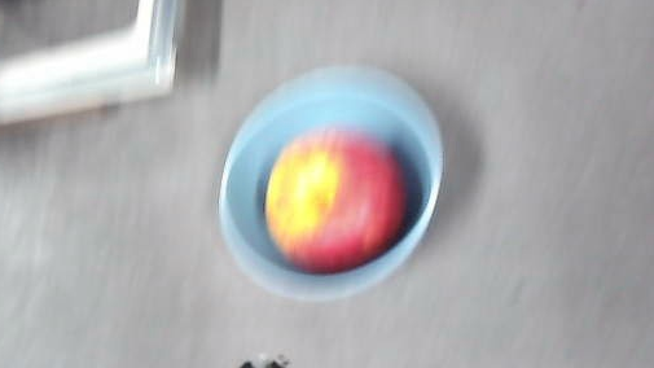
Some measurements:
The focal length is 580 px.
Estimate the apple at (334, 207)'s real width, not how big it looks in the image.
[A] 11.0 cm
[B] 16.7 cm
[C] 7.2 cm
[C] 7.2 cm
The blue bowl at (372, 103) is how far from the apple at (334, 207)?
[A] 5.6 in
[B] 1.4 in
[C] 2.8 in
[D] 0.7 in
[C] 2.8 in
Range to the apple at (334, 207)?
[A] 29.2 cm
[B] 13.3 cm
[A] 29.2 cm
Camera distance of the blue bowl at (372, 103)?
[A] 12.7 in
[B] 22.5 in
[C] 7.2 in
[A] 12.7 in
